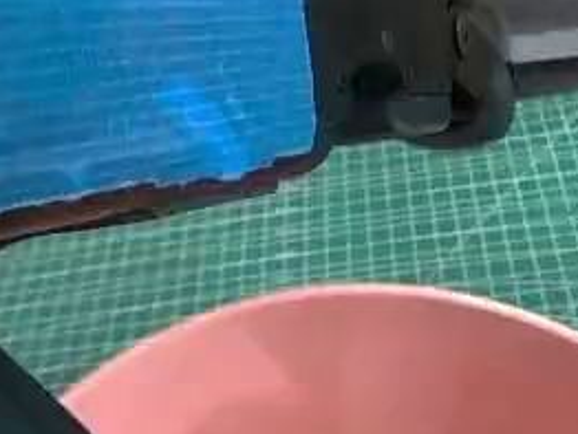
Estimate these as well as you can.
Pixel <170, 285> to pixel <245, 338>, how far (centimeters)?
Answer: 16.0 cm
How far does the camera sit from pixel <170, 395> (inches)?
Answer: 9.4 in
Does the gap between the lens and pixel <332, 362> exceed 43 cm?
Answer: no
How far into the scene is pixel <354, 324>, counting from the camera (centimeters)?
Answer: 24.1 cm
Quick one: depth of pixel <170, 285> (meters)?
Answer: 0.396 m
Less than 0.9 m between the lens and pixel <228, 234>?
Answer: yes
